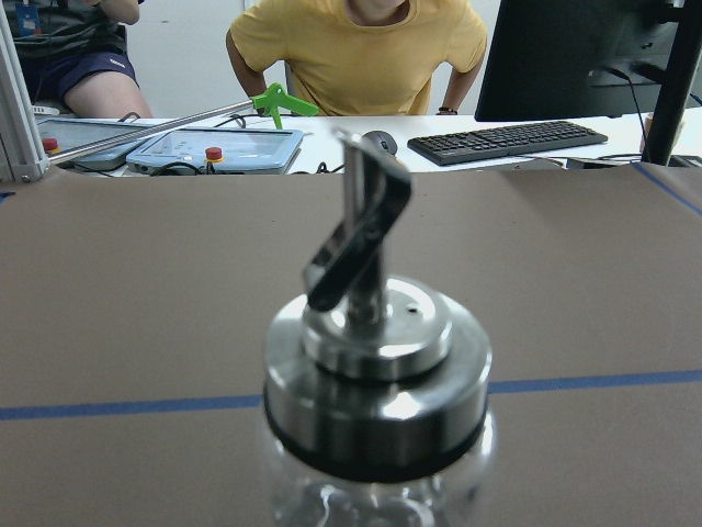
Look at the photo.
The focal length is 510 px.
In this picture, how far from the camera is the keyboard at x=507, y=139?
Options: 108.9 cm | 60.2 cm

108.9 cm

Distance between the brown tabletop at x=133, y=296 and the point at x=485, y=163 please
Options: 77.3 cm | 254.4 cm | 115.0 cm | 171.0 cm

77.3 cm

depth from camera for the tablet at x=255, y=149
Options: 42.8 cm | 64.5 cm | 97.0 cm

97.0 cm

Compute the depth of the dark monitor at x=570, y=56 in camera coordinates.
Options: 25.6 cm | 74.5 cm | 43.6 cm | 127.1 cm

74.5 cm

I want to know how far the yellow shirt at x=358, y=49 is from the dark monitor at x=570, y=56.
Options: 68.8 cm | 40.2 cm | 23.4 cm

68.8 cm

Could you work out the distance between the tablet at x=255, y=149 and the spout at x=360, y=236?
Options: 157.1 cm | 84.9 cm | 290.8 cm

84.9 cm

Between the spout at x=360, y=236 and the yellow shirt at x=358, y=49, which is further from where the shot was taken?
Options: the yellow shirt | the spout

the yellow shirt

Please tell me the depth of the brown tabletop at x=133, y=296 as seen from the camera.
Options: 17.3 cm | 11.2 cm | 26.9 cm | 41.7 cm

41.7 cm

